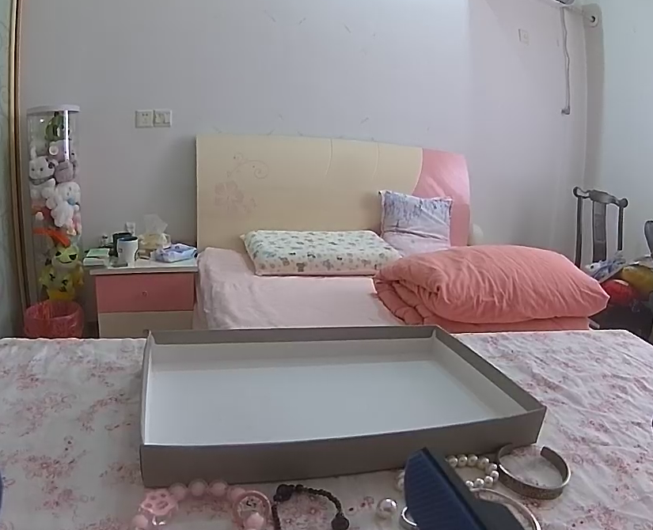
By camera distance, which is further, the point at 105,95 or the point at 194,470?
the point at 105,95

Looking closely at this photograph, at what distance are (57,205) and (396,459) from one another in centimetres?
204.4

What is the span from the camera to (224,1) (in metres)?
2.151

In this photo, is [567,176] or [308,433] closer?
[308,433]

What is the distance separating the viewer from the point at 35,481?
0.847 ft

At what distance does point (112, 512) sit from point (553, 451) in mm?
342

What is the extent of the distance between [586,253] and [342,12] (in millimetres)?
1915

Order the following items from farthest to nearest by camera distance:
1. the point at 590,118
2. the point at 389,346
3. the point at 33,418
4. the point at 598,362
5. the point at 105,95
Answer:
the point at 590,118 → the point at 105,95 → the point at 598,362 → the point at 389,346 → the point at 33,418

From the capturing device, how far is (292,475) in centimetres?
30.6

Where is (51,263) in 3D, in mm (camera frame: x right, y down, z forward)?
(-1232, -28, 1948)

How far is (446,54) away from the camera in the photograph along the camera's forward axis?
2574 mm

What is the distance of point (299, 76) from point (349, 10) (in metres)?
0.487

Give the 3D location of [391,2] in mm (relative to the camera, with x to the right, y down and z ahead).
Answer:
(435, -1442, 2412)

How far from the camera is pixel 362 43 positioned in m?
2.412

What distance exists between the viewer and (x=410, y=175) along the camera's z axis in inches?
100.86

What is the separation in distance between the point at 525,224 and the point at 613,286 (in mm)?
867

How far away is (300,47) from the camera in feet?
7.612

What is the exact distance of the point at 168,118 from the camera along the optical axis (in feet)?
7.190

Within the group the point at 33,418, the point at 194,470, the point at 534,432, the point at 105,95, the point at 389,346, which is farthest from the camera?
the point at 105,95

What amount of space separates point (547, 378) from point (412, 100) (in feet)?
7.549

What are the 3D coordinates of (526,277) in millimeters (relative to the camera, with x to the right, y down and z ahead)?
(641, 23, 1454)

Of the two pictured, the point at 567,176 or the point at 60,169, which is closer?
the point at 60,169

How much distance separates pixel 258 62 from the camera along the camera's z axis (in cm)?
227.1
